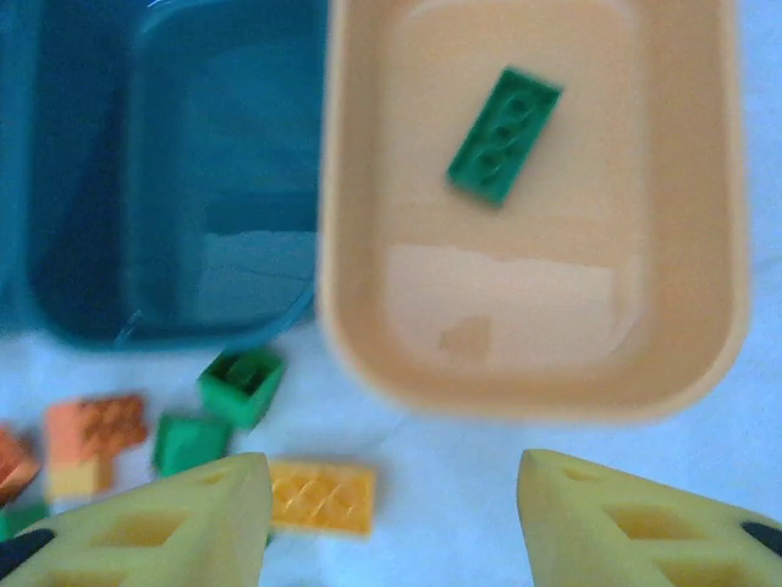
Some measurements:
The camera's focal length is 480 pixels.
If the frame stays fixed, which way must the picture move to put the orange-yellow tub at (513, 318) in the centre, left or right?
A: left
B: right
A
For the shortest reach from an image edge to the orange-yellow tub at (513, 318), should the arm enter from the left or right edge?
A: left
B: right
B
